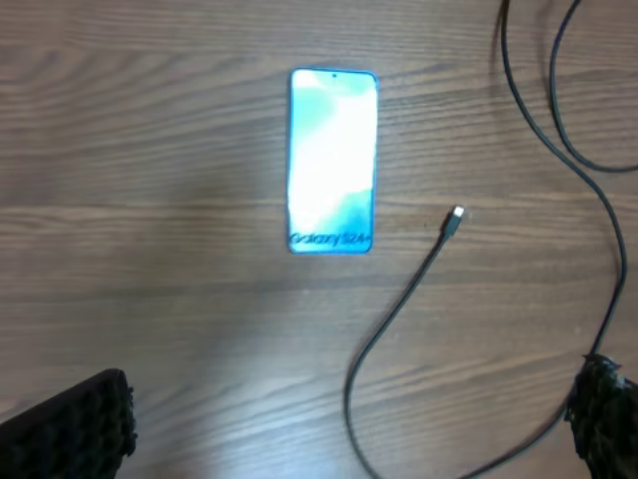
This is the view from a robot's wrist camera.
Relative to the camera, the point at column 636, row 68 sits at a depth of 409 millimeters.
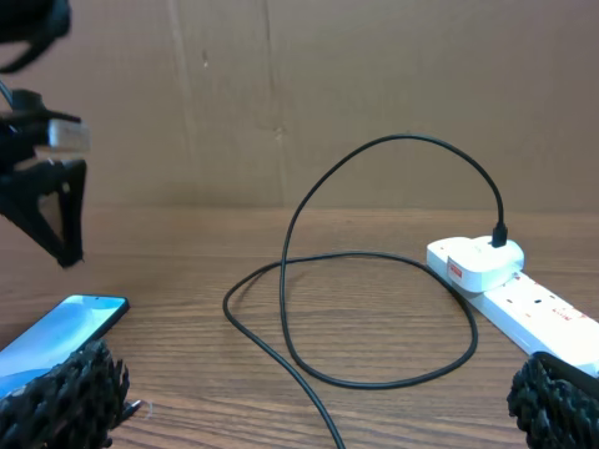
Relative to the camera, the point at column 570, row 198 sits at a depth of 555 millimeters.
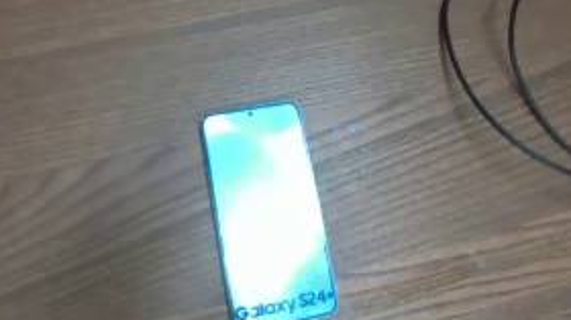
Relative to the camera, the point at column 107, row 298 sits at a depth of 475 millimeters.
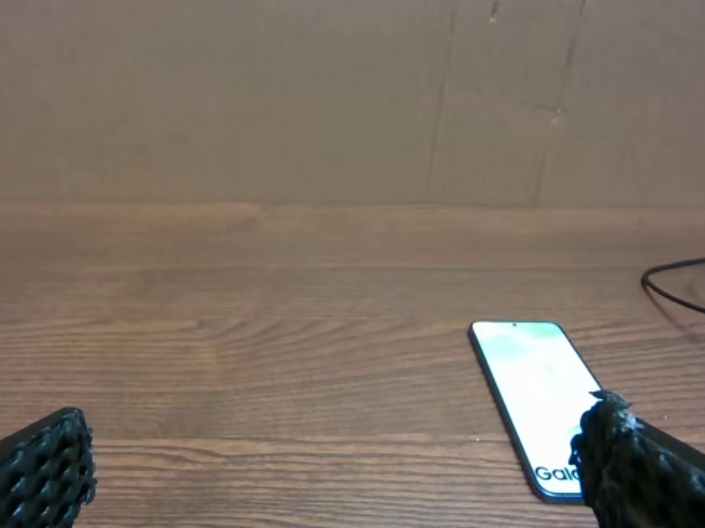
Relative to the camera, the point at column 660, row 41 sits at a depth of 568 millimeters.
